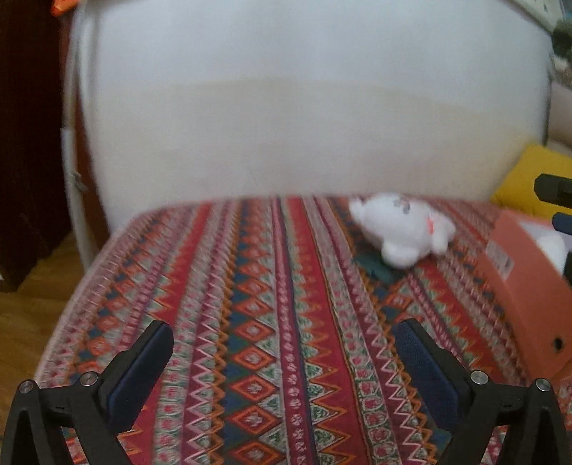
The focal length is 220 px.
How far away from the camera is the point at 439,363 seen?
61mm

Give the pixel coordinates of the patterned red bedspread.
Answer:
[257,307]

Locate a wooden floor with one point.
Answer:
[25,322]

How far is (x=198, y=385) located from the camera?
21.9 cm

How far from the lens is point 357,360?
24.9 centimetres

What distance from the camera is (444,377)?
5.4 cm

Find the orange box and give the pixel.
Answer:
[526, 286]

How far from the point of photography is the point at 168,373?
226mm

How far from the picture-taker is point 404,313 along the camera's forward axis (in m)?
0.301

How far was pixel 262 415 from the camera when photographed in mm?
193

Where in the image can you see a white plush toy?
(402, 229)
